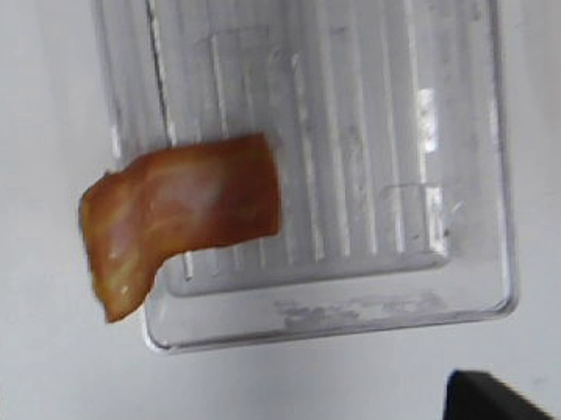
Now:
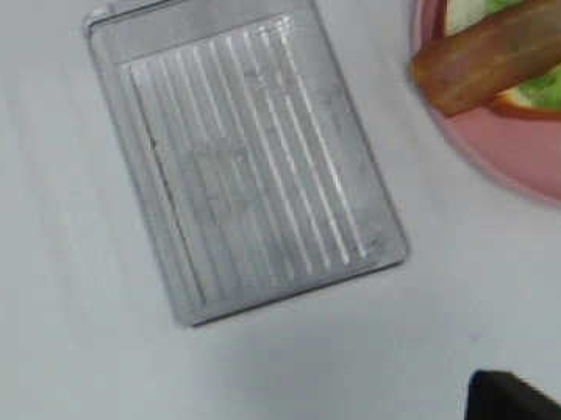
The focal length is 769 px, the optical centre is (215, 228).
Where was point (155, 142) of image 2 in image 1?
[153, 13]
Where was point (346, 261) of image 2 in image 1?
[400, 251]
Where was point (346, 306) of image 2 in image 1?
[383, 315]
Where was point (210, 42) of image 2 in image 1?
out of view
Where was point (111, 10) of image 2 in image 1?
out of view
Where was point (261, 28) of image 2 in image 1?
out of view
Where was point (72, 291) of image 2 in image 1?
out of view
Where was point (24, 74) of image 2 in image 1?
out of view
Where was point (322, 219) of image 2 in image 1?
[382, 186]
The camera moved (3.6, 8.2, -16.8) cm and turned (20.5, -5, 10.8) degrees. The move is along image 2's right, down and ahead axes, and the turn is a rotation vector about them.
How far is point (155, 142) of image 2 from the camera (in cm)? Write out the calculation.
In image 1: (153, 13)
Lens distortion: small
Corrected for the turn = (153, 13) rotated by (-20.5, 5, -10.8) degrees = (209, 301)
Disparity in y = 301 − 142 = 159 px
Pixels from centre = 301 − 228 = 73 px
Depth = (focal length × move down − pixels from centre × move ahead) / disparity = (769 × 8.2 − 73 × (-16.8)) / 159 = (6305.8 − (-1226.4)) / 159 = 7532.2 / 159 = 47.4 cm
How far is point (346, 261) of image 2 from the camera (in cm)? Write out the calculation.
In image 1: (400, 251)
Lens distortion: small
Corrected for the turn = (400, 251) rotated by (-20.5, 5, -10.8) degrees = (518, 498)
Disparity in y = 498 − 261 = 237 px
Pixels from centre = 498 − 228 = 270 px
Depth = (focal length × move down − pixels from centre × move ahead) / disparity = (769 × 8.2 − 270 × (-16.8)) / 237 = (6305.8 − (-4536)) / 237 = 10841.8 / 237 = 45.7 cm
